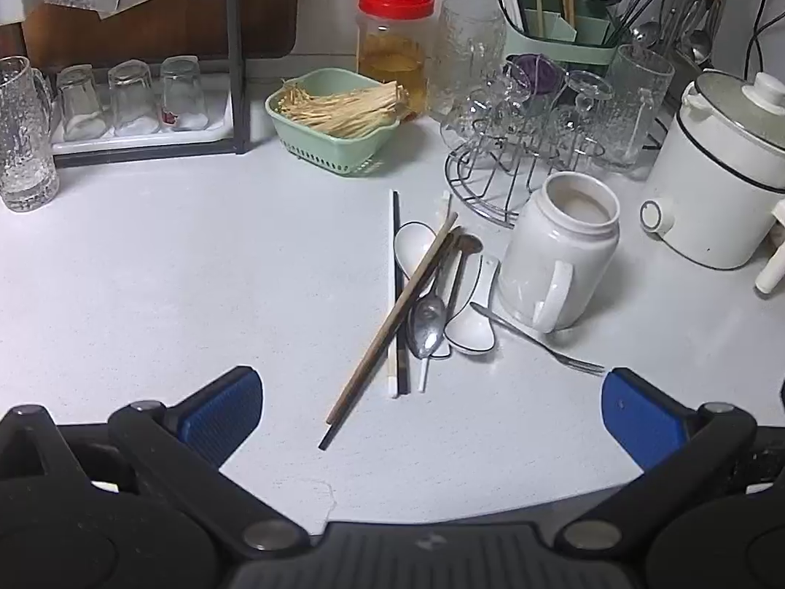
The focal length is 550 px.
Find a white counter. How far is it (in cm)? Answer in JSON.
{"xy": [158, 285], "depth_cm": 44.3}
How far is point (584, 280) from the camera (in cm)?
43.5
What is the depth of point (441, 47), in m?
0.65
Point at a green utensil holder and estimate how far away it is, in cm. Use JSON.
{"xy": [552, 33], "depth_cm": 67.0}
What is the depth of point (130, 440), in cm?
8.0
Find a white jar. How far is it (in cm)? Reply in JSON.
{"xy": [559, 248], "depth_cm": 41.8}
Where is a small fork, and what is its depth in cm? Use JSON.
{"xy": [541, 343], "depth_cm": 46.7}
